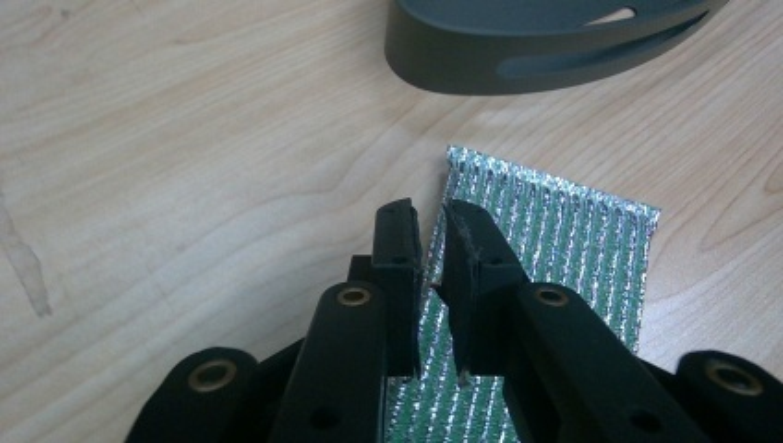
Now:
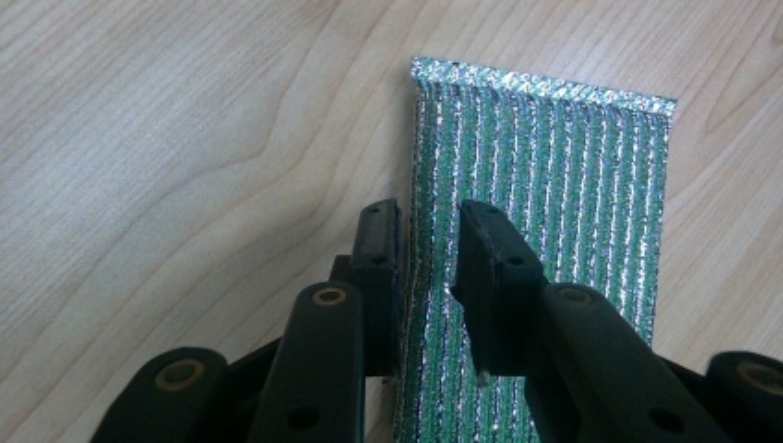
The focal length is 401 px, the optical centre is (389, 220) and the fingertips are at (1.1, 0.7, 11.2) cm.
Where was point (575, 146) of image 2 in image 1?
[565, 223]
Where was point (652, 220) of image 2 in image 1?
[634, 297]
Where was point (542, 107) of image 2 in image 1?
[540, 192]
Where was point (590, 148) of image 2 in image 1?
[578, 227]
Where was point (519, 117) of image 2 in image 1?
[521, 194]
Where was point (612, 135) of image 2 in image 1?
[598, 222]
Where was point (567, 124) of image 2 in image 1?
[559, 206]
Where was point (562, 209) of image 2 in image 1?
[549, 267]
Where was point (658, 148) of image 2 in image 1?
[640, 240]
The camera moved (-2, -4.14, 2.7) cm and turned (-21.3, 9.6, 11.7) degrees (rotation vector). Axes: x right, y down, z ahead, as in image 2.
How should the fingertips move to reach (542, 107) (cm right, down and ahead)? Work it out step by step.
Same point in image 1: (540, 192)
Lens distortion: small
Without the rotation = (540, 192) rotated by (21.3, -9.6, -11.7) degrees = (454, 10)
Shift in y = 10 − 107 = -97 px
Pixels from centre = 10 − 220 = -210 px
Depth = (focal length × move down − pixels from centre × move ahead) / shift = (401 × (-4.14) − (-210) × 2.7) / (-97) = (-1660.14 − (-567)) / (-97) = -1093.14 / (-97) = 11.3 cm
Right of the camera = (x − centre x) × depth / focal length = (542 − 389) × 11.3 / 401 = 4.3 cm
Down from the camera = (y − centre y) × depth / focal length = (107 − 220) × 11.3 / 401 = -3.2 cm
From the fingertips = (right, down, depth) − fingertips = (4.3, -3.2, 11.3) − (1.1, 0.7, 11.2) = (3.2, -3.9, 0.1) cm
Would the fingertips close on that exact spot? no
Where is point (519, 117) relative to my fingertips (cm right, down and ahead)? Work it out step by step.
Same point in image 1: (521, 194)
Lens distortion: small
Without the rotation = (521, 194) rotated by (21.3, -9.6, -11.7) degrees = (435, 16)
Shift in y = 16 − 117 = -101 px
Pixels from centre = 16 − 220 = -204 px
Depth = (focal length × move down − pixels from centre × move ahead) / shift = (401 × (-4.14) − (-204) × 2.7) / (-101) = (-1660.14 − (-550.8)) / (-101) = -1109.34 / (-101) = 11.0 cm
Right of the camera = (x − centre x) × depth / focal length = (519 − 389) × 11.0 / 401 = 3.6 cm
Down from the camera = (y − centre y) × depth / focal length = (117 − 220) × 11.0 / 401 = -2.8 cm
From the fingertips = (right, down, depth) − fingertips = (3.6, -2.8, 11.0) − (1.1, 0.7, 11.2) = (2.5, -3.5, -0.2) cm
Would the fingertips close on that exact spot? no
